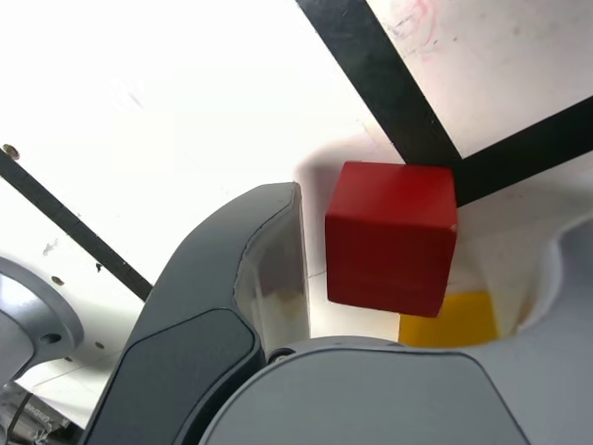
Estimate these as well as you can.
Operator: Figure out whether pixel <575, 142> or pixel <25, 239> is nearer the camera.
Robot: Pixel <575, 142>.
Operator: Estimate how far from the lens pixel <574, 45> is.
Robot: 11.0 cm.
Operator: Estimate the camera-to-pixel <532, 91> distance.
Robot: 12.0 cm.
